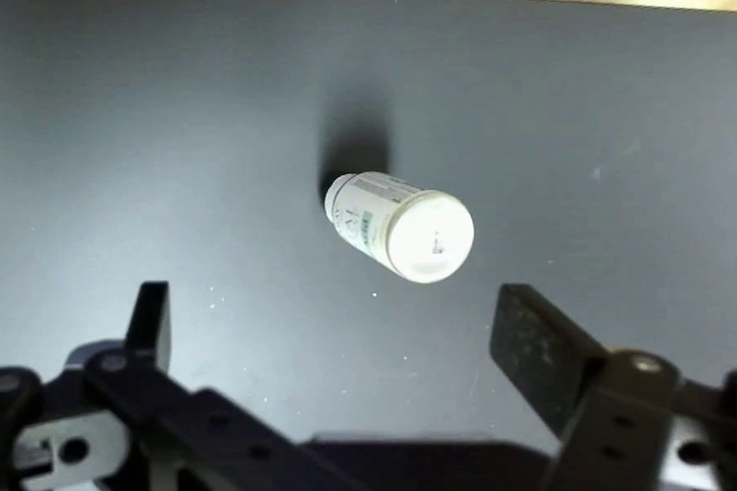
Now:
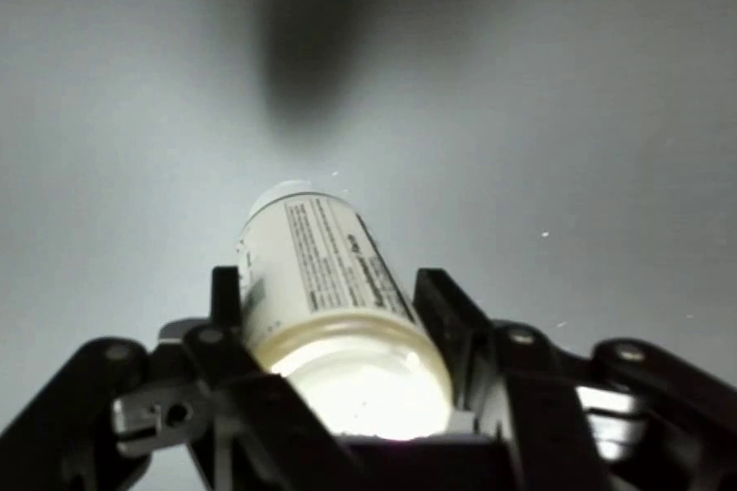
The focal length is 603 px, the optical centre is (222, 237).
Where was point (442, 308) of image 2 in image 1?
on the gripper
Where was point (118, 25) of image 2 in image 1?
[13, 217]
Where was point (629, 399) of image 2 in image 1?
moved
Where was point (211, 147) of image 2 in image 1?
[111, 294]
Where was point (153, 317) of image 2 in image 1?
hidden
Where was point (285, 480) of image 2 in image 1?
on the gripper
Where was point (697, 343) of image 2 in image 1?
hidden
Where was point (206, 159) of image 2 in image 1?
[108, 304]
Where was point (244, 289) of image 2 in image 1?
moved
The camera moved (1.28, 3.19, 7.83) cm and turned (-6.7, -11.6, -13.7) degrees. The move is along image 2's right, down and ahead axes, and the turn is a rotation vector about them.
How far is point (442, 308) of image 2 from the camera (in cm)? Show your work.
In image 1: it moves with the camera, so can't triangulate
Depth ≈ 14.7 cm
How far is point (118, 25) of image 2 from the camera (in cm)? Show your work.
In image 1: (13, 217)
Lens distortion: small
Without the rotation = (13, 217) rotated by (6.7, 11.6, 13.7) degrees = (158, 115)
Shift in y = 115 - 25 = 90 px
Pixels from centre = 115 - 237 = -122 px
Depth = (focal length · move down - pixels from centre · move ahead) / shift = (603 · 3.19 - (-122) · 7.83) / 90 = (1923.57 - (-955.26)) / 90 = 2878.83 / 90 = 32.0 cm
